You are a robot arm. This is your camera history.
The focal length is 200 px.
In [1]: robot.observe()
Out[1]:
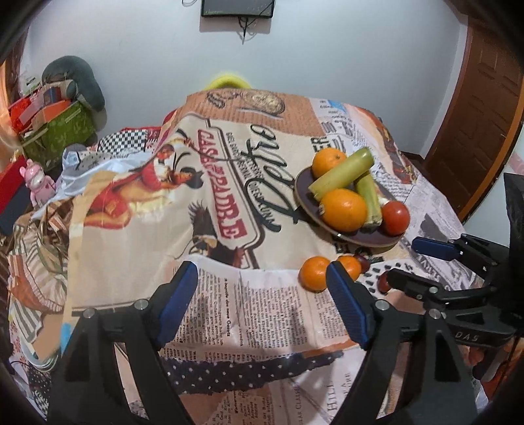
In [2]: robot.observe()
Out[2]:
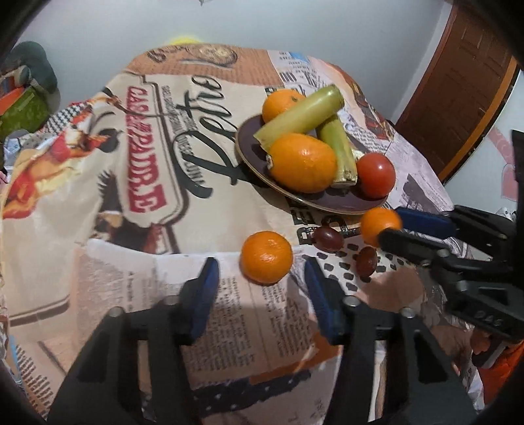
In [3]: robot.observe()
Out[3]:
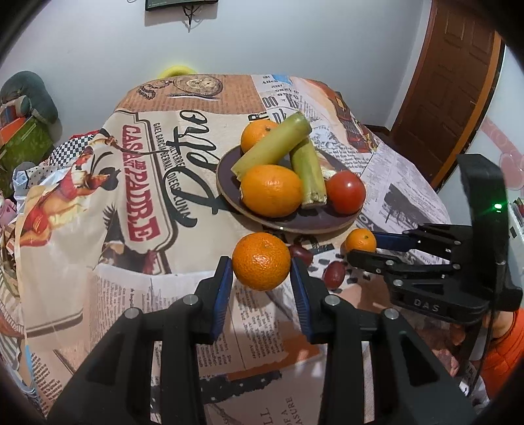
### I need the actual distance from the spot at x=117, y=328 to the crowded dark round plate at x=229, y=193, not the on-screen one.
About 17.8 centimeters

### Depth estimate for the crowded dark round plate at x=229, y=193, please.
About 21.7 centimeters

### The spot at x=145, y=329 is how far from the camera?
About 5.9 centimeters

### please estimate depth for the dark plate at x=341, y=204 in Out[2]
About 18.7 centimeters

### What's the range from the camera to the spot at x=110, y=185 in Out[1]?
About 21.8 centimeters

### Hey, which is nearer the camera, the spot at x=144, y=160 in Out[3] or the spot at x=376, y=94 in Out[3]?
The spot at x=144, y=160 in Out[3]

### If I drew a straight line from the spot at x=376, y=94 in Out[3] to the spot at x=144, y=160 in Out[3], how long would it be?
About 205.1 centimeters

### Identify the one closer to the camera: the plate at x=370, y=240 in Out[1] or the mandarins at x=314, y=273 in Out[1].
The mandarins

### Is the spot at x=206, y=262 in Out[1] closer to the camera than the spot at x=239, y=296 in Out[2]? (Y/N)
N

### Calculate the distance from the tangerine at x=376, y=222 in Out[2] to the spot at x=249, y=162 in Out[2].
About 12.0 centimeters

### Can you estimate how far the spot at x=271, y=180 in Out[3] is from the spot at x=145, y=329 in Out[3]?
About 15.8 centimeters

